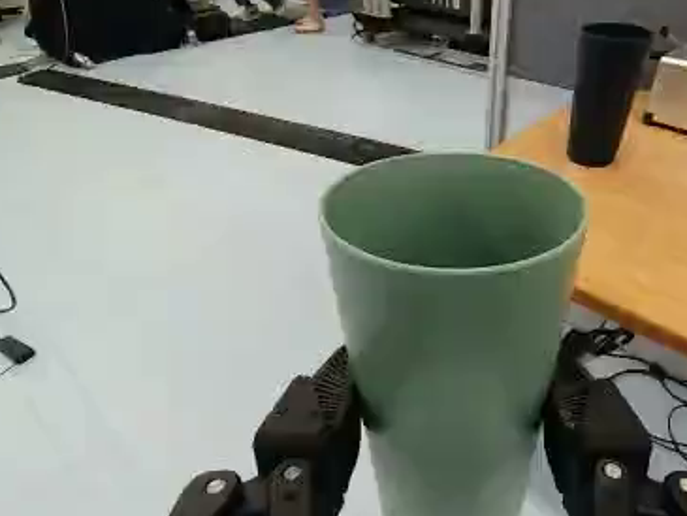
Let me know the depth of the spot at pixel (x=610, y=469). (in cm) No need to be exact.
11 cm
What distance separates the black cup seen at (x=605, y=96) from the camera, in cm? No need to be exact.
51 cm
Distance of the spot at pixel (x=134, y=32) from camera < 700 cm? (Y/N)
Y
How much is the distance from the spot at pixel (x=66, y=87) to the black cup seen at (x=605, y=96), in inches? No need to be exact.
148 in
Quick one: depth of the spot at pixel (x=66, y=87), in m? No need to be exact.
3.50 m
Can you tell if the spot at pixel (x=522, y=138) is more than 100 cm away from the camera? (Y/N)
N
